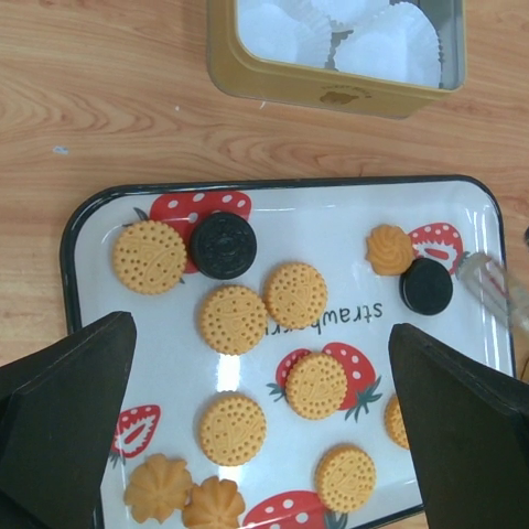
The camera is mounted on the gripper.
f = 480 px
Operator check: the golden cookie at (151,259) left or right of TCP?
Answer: Left.
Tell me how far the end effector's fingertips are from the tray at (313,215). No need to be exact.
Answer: Approx. 22 cm.
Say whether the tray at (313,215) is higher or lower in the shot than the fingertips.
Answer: Higher.
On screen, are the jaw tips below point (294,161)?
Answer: Yes.
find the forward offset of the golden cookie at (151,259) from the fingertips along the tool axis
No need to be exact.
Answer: Approx. 12 cm.
